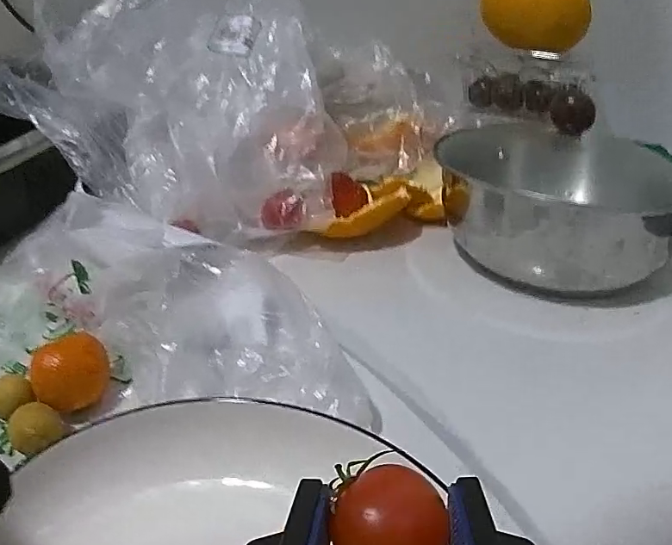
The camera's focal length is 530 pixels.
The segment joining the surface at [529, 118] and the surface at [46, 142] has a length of 43.0 centimetres.
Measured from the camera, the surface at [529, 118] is 43.1 centimetres away.
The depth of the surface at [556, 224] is 25.5 centimetres.
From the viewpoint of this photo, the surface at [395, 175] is 40.2 centimetres away.
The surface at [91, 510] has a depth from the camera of 15.8 centimetres.
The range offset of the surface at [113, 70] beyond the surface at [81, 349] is 10.6 centimetres.
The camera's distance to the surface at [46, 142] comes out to 42.8 centimetres.
